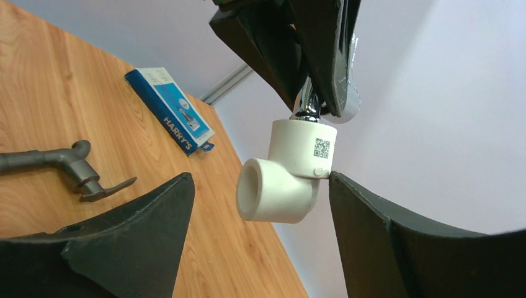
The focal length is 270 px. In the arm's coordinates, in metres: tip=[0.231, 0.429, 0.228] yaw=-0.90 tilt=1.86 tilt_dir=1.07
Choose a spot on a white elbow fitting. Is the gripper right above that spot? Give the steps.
White elbow fitting: pixel (278, 181)
Where the gripper would land: (249, 179)
Gap right in the image ≈ 0.005 m
Gap up in the image ≈ -0.013 m
Image right, in the arm's axes = (cos(yaw), sin(yaw)) = (cos(-0.90), sin(-0.90)) = (0.622, -0.783)
Image up, in the arm's axes = (-sin(yaw), cos(yaw)) = (0.783, 0.622)
Move = gap right · image right + gap up · image up = 0.005 · (0.622, -0.783) + (-0.013) · (0.783, 0.622) = (-0.007, -0.012) m
Goal = tip + move = (0.231, 0.429) + (-0.007, -0.012) = (0.224, 0.417) m
Distance to move = √((-0.007)² + (-0.012)²) = 0.014 m
Lined up (within 0.02 m)? 0.014 < 0.02, so yes
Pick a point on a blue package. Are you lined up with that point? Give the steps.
Blue package: pixel (152, 83)
Where the gripper would land: (249, 179)
Gap right in the image ≈ -0.126 m
Gap up in the image ≈ 0.388 m
Image right, in the arm's axes = (cos(yaw), sin(yaw)) = (cos(-0.90), sin(-0.90)) = (0.622, -0.783)
Image up, in the arm's axes = (-sin(yaw), cos(yaw)) = (0.783, 0.622)
Move = gap right · image right + gap up · image up = -0.126 · (0.622, -0.783) + 0.388 · (0.783, 0.622) = (0.225, 0.340) m
Goal = tip + move = (0.231, 0.429) + (0.225, 0.340) = (0.456, 0.769) m
Distance to move = √(0.225² + 0.340²) = 0.408 m
Lined up (within 0.02 m)? 0.408 ≥ 0.02, so no
